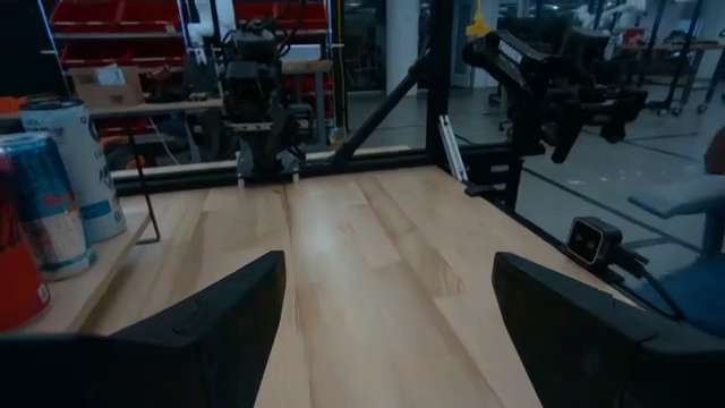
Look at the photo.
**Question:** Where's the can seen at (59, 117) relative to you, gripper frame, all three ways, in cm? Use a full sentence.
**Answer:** The gripper-frame move from the fingertips to the can seen at (59, 117) is 31.9 cm left, 1.6 cm up and 27.6 cm forward.

